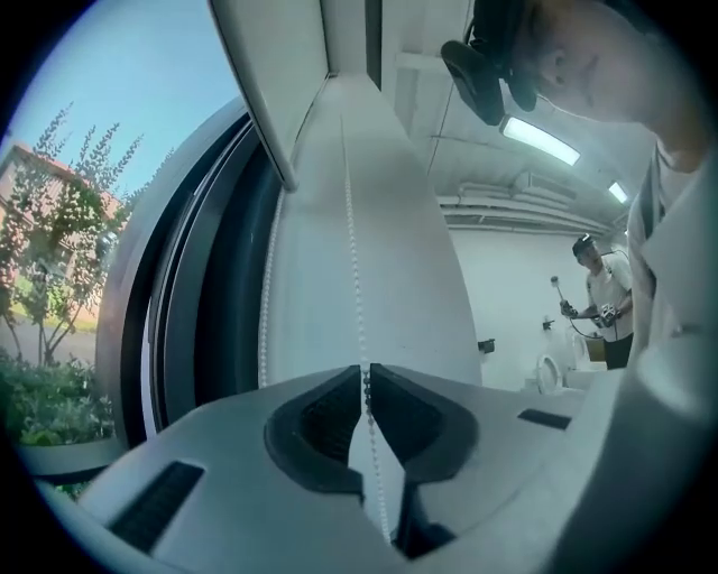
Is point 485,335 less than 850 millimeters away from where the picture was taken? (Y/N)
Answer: N
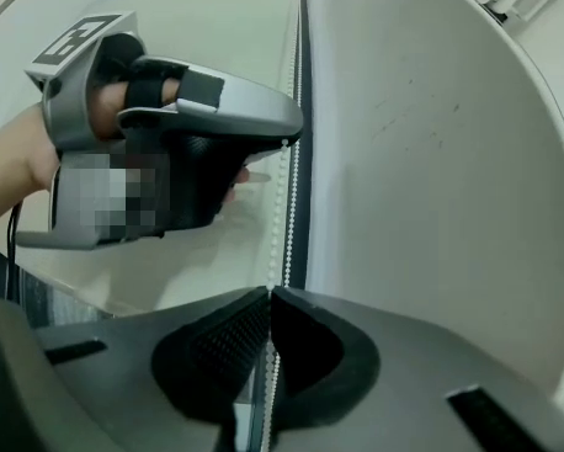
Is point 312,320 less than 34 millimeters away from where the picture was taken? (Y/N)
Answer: N
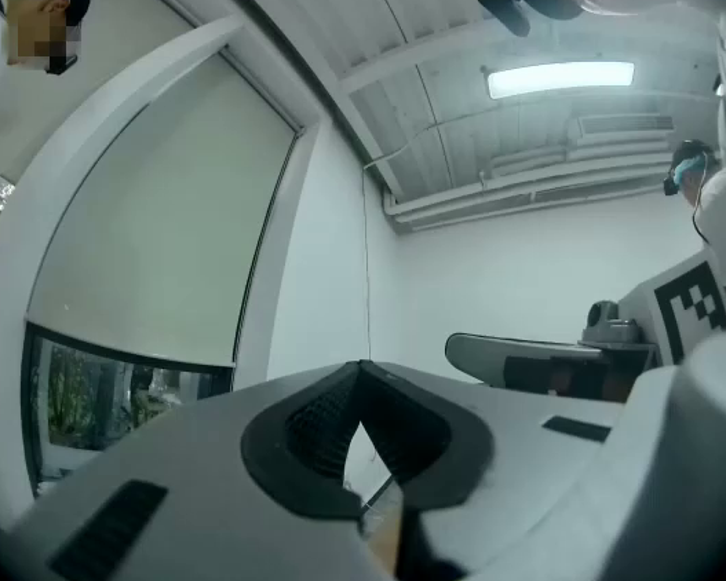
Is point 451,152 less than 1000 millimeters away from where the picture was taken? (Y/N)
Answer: N
